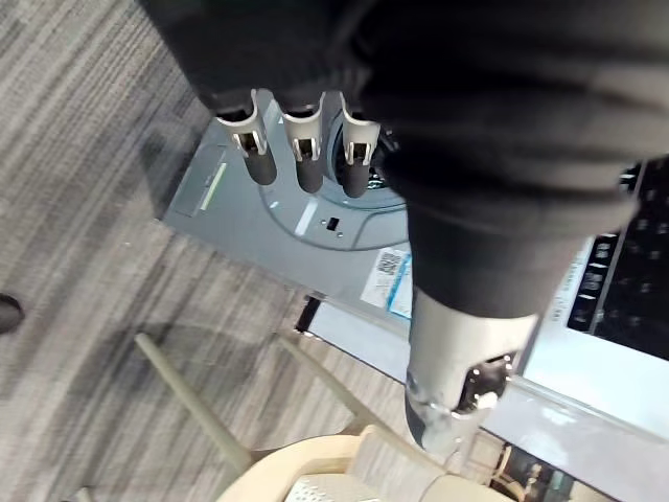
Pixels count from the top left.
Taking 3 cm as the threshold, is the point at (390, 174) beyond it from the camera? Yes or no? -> yes
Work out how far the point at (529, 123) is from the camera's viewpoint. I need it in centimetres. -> roughly 4.1 cm
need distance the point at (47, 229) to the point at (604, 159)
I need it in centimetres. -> roughly 69.9 cm
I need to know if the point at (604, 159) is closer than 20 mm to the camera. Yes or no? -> no
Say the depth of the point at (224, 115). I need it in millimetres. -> roughly 117 mm
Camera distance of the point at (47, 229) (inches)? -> roughly 20.3 in
